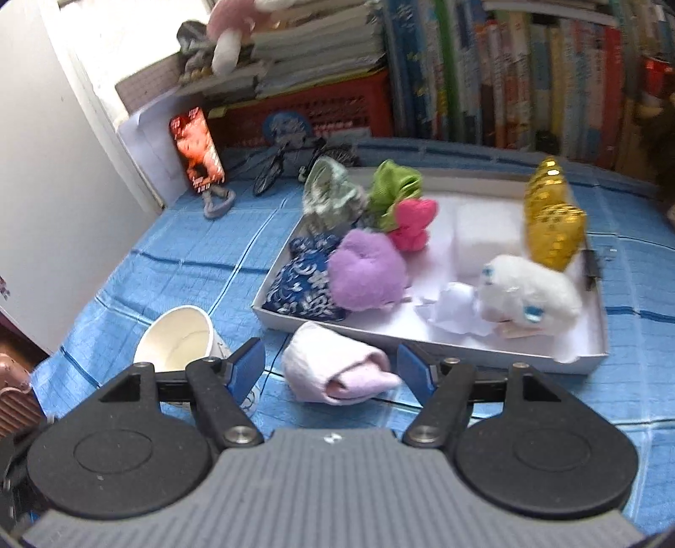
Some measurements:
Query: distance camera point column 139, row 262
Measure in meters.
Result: ~0.440 m
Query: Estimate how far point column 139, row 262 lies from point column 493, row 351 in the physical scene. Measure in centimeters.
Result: ~49.6 cm
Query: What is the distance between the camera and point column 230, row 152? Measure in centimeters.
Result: ~57.7 cm
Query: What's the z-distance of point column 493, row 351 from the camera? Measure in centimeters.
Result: ~19.1 cm
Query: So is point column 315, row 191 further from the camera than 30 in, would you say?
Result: no
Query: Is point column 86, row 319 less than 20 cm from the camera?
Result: no
